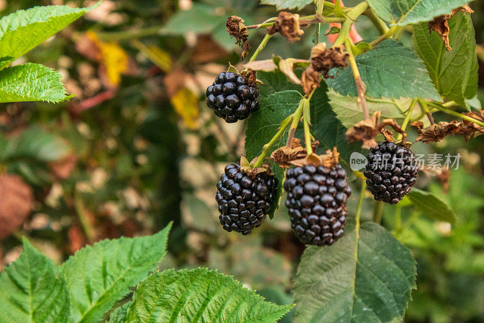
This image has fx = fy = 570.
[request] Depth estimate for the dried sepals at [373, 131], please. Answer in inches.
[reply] 7.5 inches
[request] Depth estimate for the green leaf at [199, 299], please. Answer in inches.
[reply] 7.9 inches
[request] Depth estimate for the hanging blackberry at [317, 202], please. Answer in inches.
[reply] 7.2 inches
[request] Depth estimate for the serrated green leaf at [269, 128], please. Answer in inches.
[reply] 8.1 inches
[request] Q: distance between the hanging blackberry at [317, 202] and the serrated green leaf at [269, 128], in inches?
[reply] 1.5 inches
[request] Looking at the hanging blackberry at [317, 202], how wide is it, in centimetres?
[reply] 1.9 centimetres
